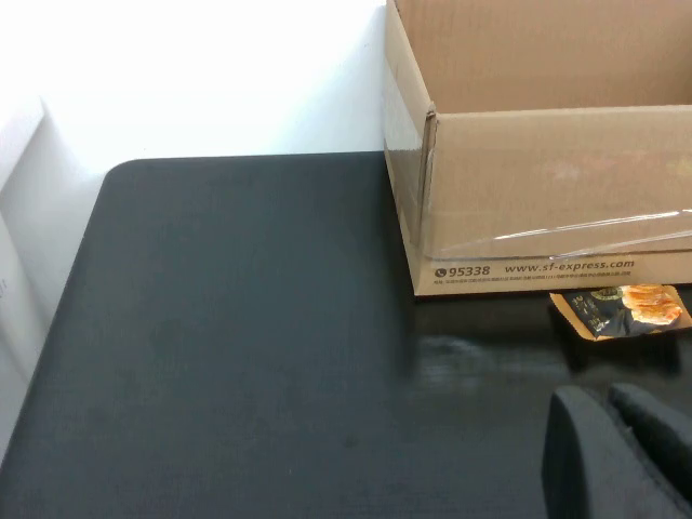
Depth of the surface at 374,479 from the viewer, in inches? 14.7 in
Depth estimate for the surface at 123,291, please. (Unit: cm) 49.3 cm
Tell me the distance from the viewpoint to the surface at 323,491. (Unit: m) 0.367 m
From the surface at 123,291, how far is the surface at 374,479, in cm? 24.2 cm
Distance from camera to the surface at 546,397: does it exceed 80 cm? nope
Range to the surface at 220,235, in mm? 545 mm
